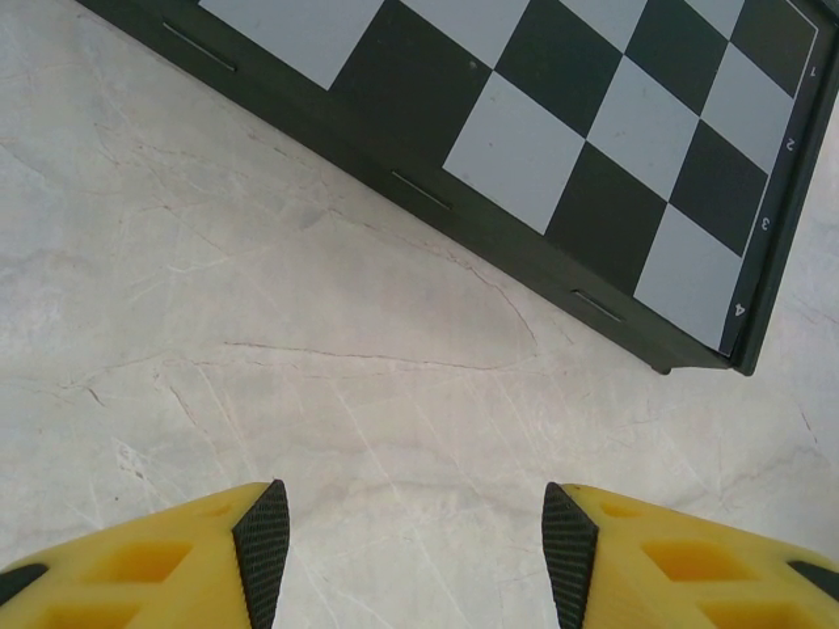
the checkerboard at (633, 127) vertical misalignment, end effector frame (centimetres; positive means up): 5.3
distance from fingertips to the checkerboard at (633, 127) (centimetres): 15.9
